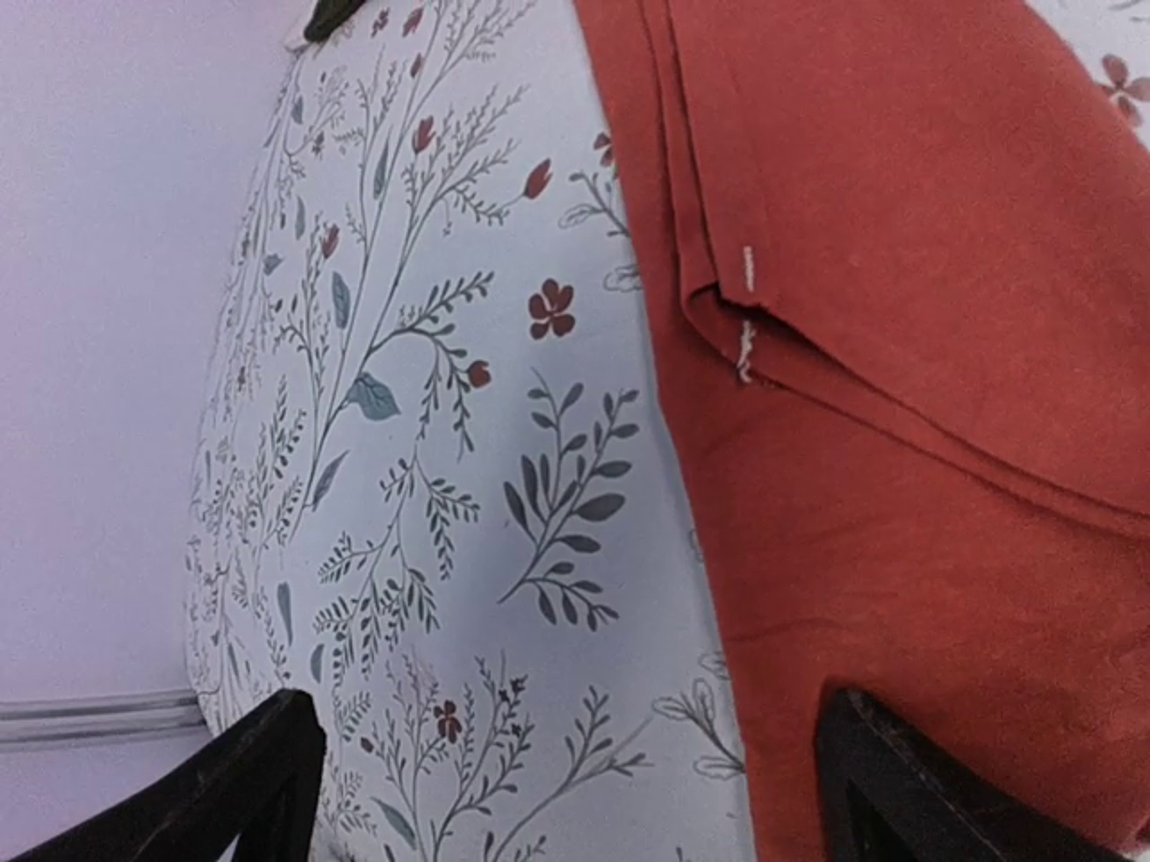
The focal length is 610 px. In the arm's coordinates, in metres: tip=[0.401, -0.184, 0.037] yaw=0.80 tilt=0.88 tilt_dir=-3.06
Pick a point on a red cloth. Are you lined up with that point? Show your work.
Red cloth: at (901, 187)
Where the gripper would land if lowered vertically: (685, 679)
Offset right in the picture ≈ 0.049 m
Offset up in the picture ≈ 0.093 m
Picture right, in the arm's axes = (cos(yaw), sin(yaw)) = (cos(0.80), sin(0.80)) = (0.697, 0.717)
Picture up, in the arm's axes = (-sin(yaw), cos(yaw)) = (-0.717, 0.697)
Move = offset right * picture right + offset up * picture up = 0.049 * (0.697, 0.717) + 0.093 * (-0.717, 0.697) = (-0.033, 0.100) m
Target = tip + move = (0.401, -0.184) + (-0.033, 0.100) = (0.368, -0.084) m
Distance to move = sqrt((-0.033)^2 + 0.100^2) = 0.105 m
Lined up (within 0.02 m)? 0.105 >= 0.02, so no
